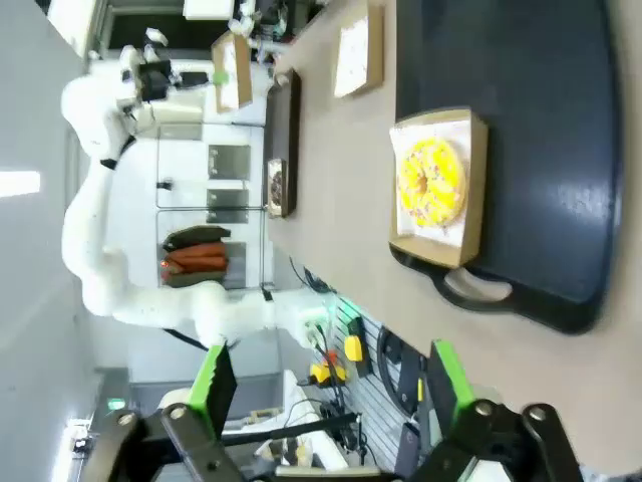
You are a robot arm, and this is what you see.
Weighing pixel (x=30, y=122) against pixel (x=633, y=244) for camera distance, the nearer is pixel (x=633, y=244).
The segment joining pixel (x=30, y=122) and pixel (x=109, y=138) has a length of 9.1 ft.
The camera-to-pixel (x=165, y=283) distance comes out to 13.0 ft.
